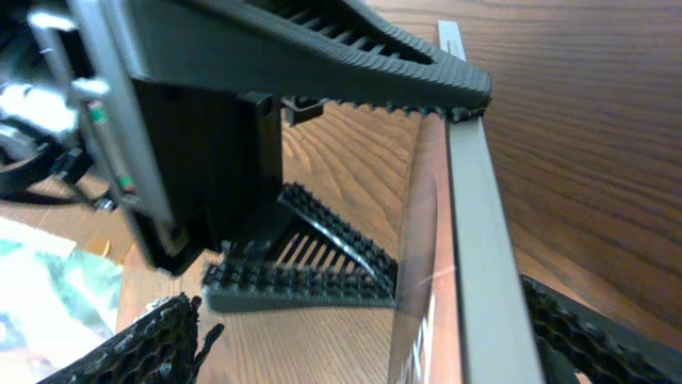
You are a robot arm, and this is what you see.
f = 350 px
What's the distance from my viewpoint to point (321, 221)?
15.5 cm from the camera.
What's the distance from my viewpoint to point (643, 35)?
19.0 cm from the camera.
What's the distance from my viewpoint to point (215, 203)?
13.3 cm from the camera.
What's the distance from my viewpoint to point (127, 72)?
7.3 cm from the camera.
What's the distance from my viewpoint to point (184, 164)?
10.2 cm from the camera.
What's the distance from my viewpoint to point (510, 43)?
25.7 cm from the camera.
